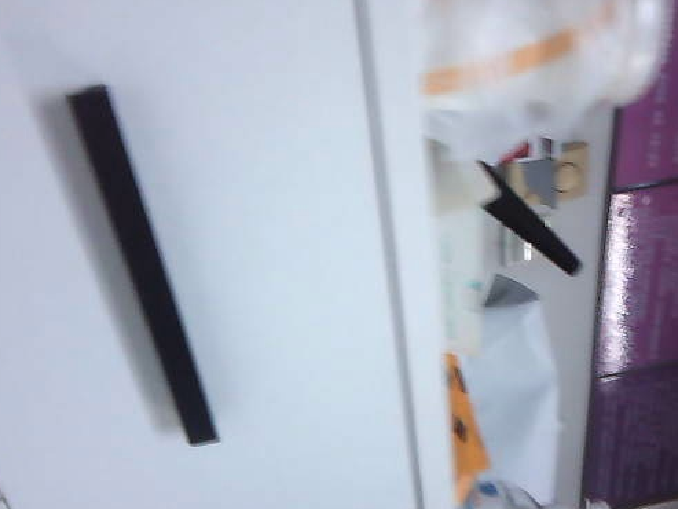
Lengthwise, the handle at column 142, row 266 comes in at around 15 cm.
From the viewpoint of this photo, the handle at column 142, row 266 is 23 cm away.
